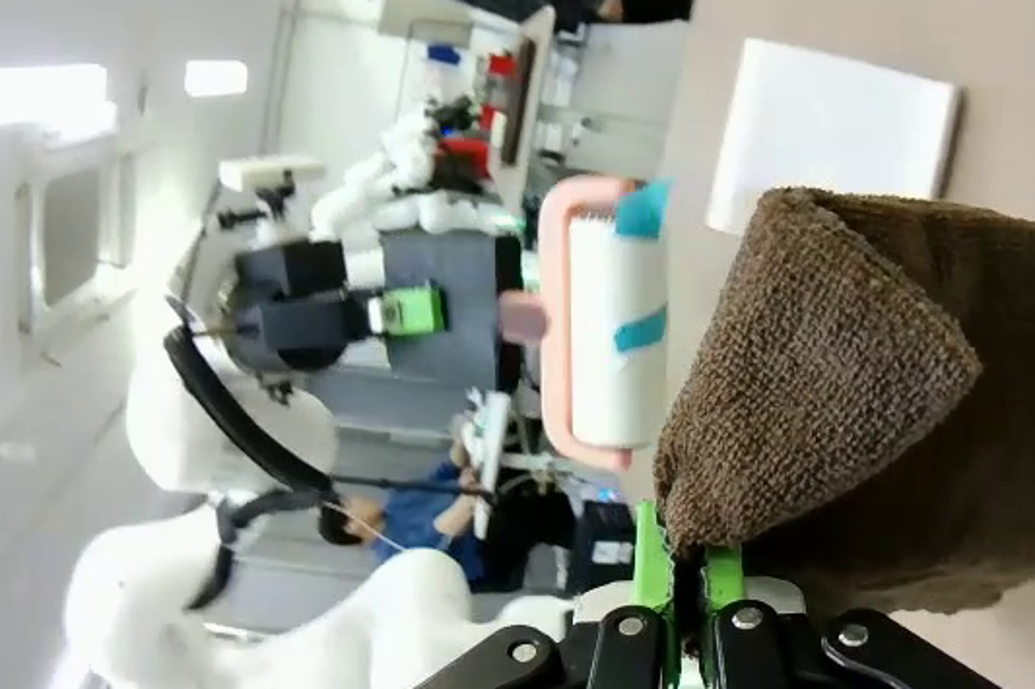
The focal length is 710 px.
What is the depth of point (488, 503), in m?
2.307
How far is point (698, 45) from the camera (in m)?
0.675
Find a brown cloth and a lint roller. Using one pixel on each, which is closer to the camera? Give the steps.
Brown cloth: pixel (882, 422), depth ≈ 10.6 cm
Lint roller: pixel (599, 307), depth ≈ 29.9 cm
Compare the depths: 10.6 < 29.9
Closer: brown cloth
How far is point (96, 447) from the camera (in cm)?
273.0
